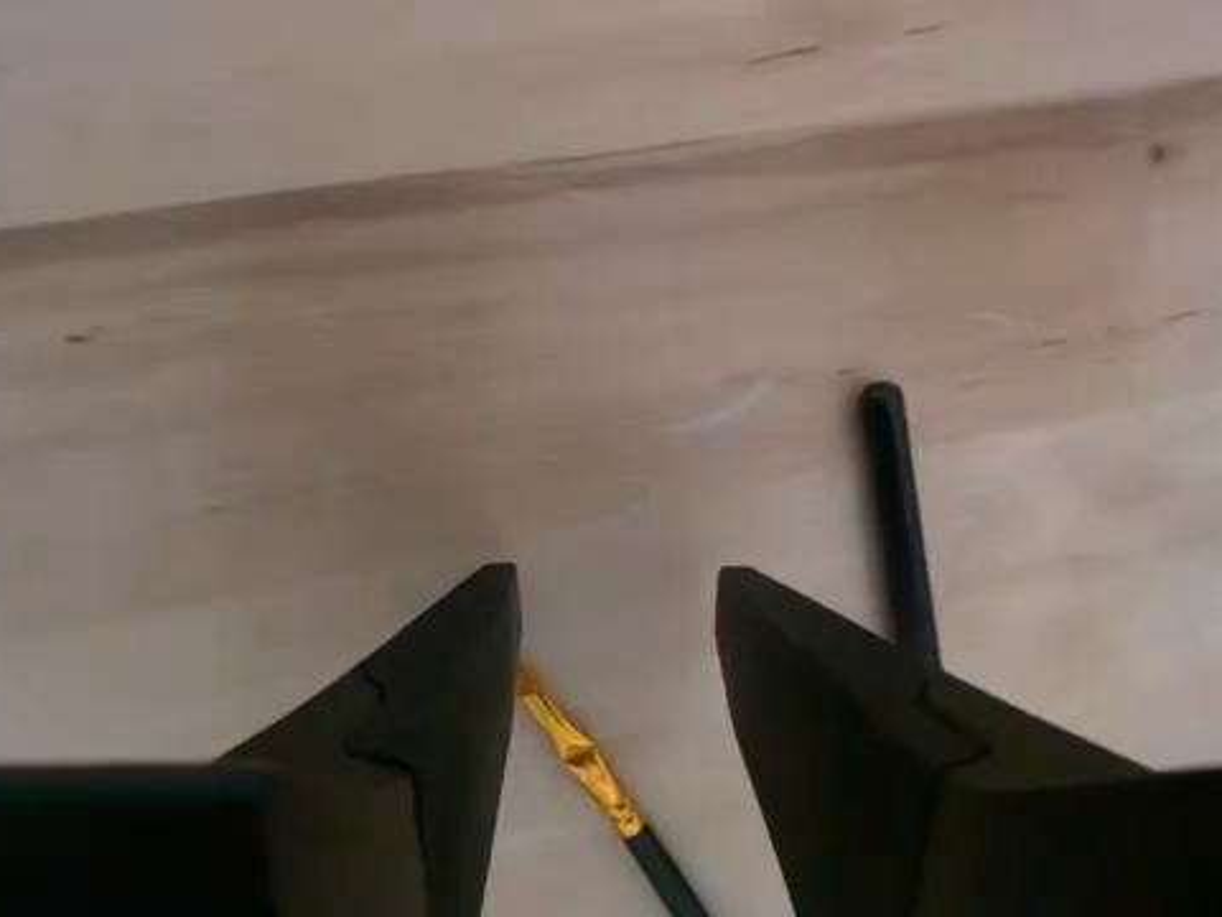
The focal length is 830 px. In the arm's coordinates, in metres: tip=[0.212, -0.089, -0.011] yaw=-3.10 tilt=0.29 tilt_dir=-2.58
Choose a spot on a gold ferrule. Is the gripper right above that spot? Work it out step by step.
Gold ferrule: pixel (576, 760)
Spot straight below the gripper: (618, 607)
Gap right in the image ≈ -0.006 m
Gap up in the image ≈ -0.022 m
Image right, in the arm's axes = (cos(yaw), sin(yaw)) = (cos(-3.10), sin(-3.10)) = (-0.999, -0.042)
Image up, in the arm's axes = (-sin(yaw), cos(yaw)) = (0.042, -0.999)
Move = gap right * image right + gap up * image up = -0.006 * (-0.999, -0.042) + (-0.022) * (0.042, -0.999) = (0.005, 0.022) m
Goal = tip + move = (0.212, -0.089) + (0.005, 0.022) = (0.217, -0.067) m
Length of the move = sqrt(0.005^2 + 0.022^2) = 0.023 m
Lined up (within 0.02 m)? 0.023 >= 0.02, so no
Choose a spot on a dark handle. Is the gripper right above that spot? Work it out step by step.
Dark handle: pixel (894, 520)
Spot straight below the gripper: (618, 607)
Gap right in the image ≈ 0.039 m
Gap up in the image ≈ 0.010 m
Image right, in the arm's axes = (cos(yaw), sin(yaw)) = (cos(-3.10), sin(-3.10)) = (-0.999, -0.042)
Image up, in the arm's axes = (-sin(yaw), cos(yaw)) = (0.042, -0.999)
Move = gap right * image right + gap up * image up = 0.039 * (-0.999, -0.042) + 0.010 * (0.042, -0.999) = (-0.039, -0.012) m
Goal = tip + move = (0.212, -0.089) + (-0.039, -0.012) = (0.173, -0.101) m
Length of the move = sqrt((-0.039)^2 + (-0.012)^2) = 0.041 m
Lined up (within 0.02 m)? 0.041 >= 0.02, so no
